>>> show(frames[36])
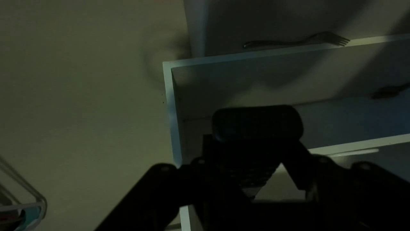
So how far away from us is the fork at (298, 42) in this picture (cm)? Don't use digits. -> Forty centimetres
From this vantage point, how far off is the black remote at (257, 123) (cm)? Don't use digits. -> Thirteen centimetres
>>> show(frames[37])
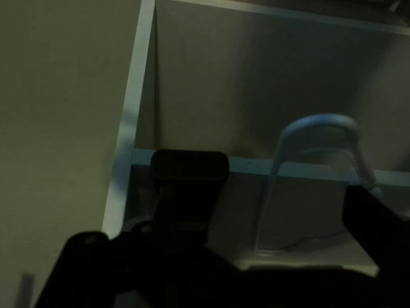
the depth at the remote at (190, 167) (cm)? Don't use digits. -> Twenty centimetres
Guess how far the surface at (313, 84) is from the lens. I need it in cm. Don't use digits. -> Forty-two centimetres
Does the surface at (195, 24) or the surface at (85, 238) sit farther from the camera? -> The surface at (195, 24)
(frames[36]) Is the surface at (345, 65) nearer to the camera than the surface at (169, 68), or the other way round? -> The surface at (169, 68)
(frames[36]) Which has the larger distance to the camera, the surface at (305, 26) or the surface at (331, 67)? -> The surface at (331, 67)
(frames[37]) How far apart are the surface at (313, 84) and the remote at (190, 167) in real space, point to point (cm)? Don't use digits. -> Twenty-nine centimetres
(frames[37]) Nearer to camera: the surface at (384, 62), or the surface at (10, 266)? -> The surface at (384, 62)
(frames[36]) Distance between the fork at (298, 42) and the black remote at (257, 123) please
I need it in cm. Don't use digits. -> Thirty-three centimetres
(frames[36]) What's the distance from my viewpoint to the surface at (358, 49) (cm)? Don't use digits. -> Forty-five centimetres
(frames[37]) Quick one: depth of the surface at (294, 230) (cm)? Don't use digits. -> Thirty-seven centimetres
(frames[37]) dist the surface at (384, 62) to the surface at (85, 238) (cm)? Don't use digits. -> Forty-one centimetres
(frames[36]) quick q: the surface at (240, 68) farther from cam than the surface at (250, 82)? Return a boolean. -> False
